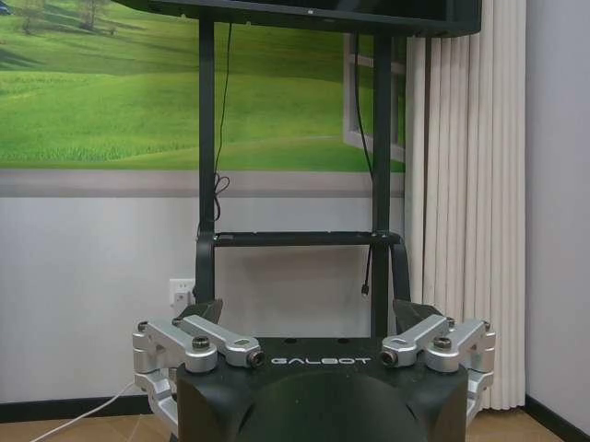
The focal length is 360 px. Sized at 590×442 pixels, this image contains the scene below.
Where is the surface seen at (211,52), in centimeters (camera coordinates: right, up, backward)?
(-20.9, 46.2, -96.5)

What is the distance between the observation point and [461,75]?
3.459 ft

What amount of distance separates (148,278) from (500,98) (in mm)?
1196

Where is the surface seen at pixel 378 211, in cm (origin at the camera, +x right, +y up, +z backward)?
(26.5, 3.8, -107.5)

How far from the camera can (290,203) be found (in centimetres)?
115.4

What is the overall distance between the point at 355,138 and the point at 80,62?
2.818 feet

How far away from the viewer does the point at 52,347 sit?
1087 millimetres

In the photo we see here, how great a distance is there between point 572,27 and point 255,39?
0.878m

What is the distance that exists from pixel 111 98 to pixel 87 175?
0.242 m

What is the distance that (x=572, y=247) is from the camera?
979 millimetres

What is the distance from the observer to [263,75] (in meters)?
1.118

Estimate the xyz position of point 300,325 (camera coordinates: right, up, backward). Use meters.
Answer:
(0.038, -0.334, -1.186)

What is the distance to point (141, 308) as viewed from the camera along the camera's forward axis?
3.659ft

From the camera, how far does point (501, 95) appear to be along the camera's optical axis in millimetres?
1066

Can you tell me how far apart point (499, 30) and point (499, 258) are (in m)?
0.679

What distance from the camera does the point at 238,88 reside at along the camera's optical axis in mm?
1110

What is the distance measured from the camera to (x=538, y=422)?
3.576 ft

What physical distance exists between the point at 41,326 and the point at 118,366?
0.257m
